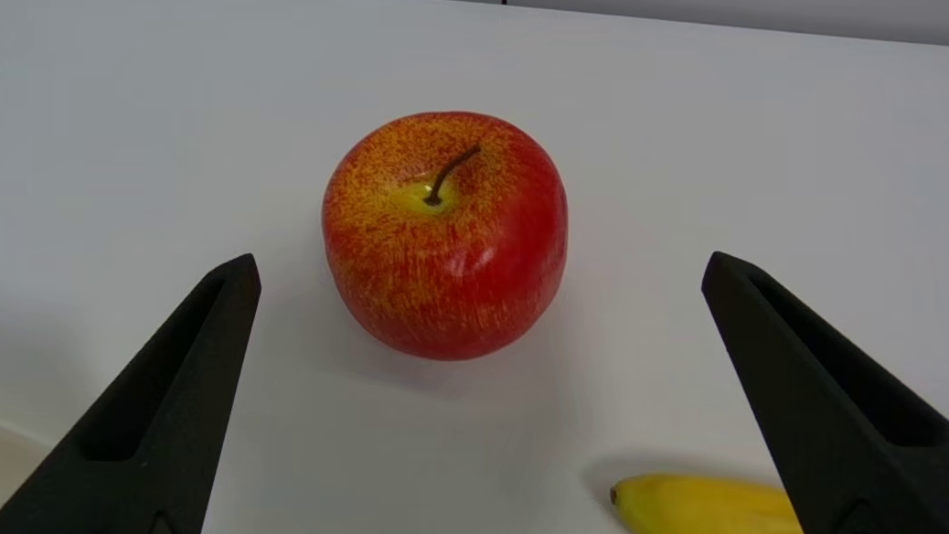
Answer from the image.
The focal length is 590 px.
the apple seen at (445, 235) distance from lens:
16.8 centimetres
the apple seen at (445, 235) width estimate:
7.5 centimetres
